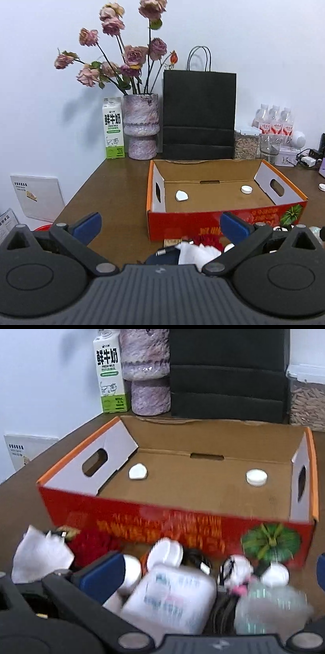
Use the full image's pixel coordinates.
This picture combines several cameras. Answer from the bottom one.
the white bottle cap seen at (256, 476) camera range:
16.5 inches.
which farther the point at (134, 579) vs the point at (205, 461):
The point at (205, 461).
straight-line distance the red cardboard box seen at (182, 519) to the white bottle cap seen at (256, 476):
7.1 inches.
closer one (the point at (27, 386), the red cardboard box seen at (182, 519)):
The red cardboard box seen at (182, 519).
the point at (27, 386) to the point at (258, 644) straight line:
48.6 inches.
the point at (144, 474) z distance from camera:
18.3 inches.
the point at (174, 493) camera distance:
17.0 inches.
